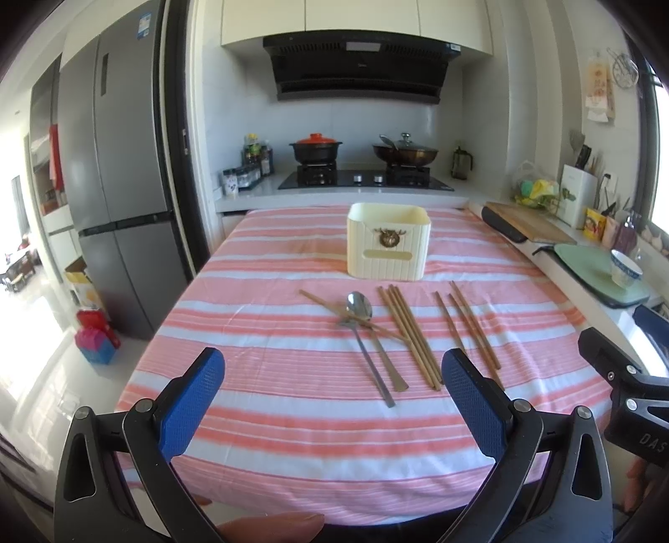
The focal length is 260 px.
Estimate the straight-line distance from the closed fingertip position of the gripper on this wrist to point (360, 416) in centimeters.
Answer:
19.6

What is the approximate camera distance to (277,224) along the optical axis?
2.639ft

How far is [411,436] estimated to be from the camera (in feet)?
0.793

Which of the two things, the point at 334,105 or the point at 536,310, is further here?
the point at 334,105

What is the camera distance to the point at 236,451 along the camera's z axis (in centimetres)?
22.8

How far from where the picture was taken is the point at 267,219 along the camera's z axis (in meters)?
0.846

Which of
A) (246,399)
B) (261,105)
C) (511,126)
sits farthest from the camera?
(261,105)

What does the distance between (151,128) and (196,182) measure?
0.320 meters

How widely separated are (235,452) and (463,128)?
169.4 centimetres

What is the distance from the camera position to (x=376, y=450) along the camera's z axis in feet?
0.763

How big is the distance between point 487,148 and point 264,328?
1.299 meters

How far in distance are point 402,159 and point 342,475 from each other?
112.5cm

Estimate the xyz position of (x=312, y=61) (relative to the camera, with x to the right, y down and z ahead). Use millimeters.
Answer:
(-96, -1045, 928)

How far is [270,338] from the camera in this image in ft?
1.277

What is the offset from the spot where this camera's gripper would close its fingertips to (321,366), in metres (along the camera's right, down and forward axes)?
(-0.014, 0.090, 0.212)

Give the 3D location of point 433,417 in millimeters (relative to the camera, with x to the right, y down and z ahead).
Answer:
(122, 169, 260)

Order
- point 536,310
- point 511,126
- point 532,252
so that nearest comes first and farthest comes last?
1. point 536,310
2. point 532,252
3. point 511,126

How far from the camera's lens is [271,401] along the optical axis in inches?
11.47

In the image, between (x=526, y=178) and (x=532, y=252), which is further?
(x=526, y=178)

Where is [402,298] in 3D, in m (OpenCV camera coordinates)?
(0.128, 0.040, 0.461)

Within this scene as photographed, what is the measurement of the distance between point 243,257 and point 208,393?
566 mm

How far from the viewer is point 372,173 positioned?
1238 mm

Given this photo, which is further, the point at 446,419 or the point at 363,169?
the point at 363,169

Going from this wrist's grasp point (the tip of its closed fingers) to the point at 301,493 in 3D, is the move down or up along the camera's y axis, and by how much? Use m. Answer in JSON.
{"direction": "down", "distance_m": 0.185}

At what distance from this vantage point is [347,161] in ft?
4.544

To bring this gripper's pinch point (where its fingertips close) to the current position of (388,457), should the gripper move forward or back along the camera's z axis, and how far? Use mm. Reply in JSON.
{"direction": "forward", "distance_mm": 92}

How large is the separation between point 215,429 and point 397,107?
1.573m
